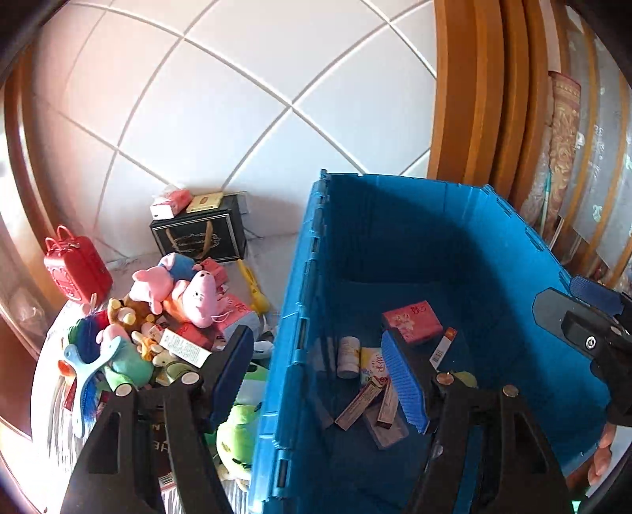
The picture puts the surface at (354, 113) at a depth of 0.619 m.
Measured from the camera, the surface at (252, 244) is 0.817 m away.
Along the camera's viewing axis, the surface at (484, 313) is 0.429 m out.
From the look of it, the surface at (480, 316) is 0.444 m from the camera.
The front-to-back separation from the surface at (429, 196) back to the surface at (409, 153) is 0.215 m.
